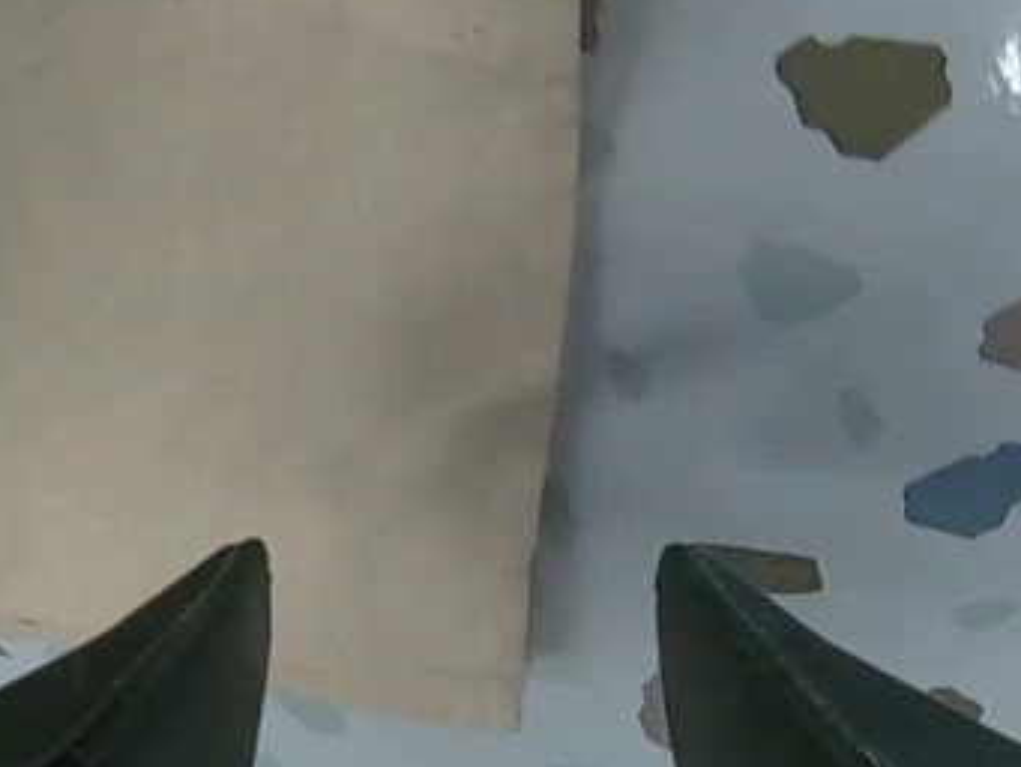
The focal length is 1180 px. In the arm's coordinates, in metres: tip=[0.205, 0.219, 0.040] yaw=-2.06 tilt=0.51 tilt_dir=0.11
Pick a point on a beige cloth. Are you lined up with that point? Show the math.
Beige cloth: pixel (34, 103)
Where the gripper would land: (524, 468)
Error right in the picture ≈ -0.071 m
Error up in the picture ≈ 0.050 m
Picture right, in the arm's axes = (cos(yaw), sin(yaw)) = (cos(-2.06), sin(-2.06)) = (-0.470, -0.883)
Picture up, in the arm's axes = (-sin(yaw), cos(yaw)) = (0.883, -0.470)
Move = error right × picture right + error up × picture up = -0.071 × (-0.470, -0.883) + 0.050 × (0.883, -0.470) = (0.078, 0.039) m
Target = tip + move = (0.205, 0.219) + (0.078, 0.039) = (0.283, 0.258) m
Length of the move = √(0.078² + 0.039²) = 0.087 m
Lined up (within 0.02 m)? 0.087 ≥ 0.02, so no
